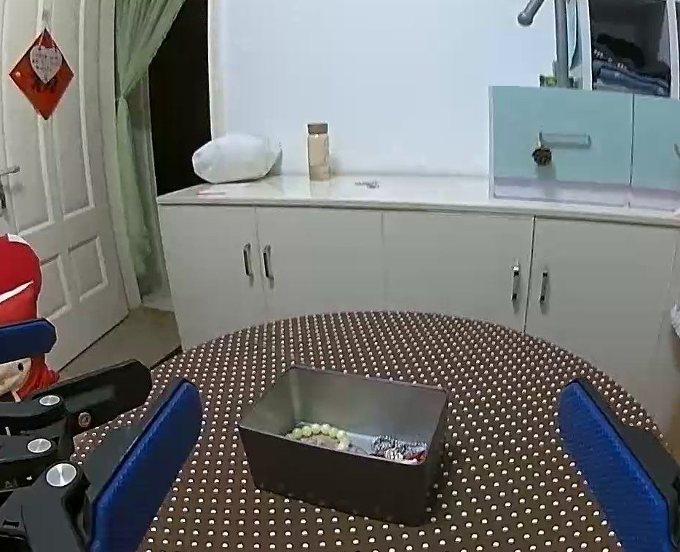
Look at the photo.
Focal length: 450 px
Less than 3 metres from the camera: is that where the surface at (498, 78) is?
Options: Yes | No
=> Yes
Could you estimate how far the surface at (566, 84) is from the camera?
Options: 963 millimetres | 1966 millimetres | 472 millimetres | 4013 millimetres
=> 963 millimetres
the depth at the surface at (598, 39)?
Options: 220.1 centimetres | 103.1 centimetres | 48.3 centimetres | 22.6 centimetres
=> 103.1 centimetres
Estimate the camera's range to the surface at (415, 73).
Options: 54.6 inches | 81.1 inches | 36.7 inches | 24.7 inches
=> 54.6 inches
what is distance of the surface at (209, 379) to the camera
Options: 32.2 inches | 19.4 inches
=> 19.4 inches
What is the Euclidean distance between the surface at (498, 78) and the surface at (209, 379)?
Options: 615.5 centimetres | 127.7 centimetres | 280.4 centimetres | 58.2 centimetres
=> 127.7 centimetres
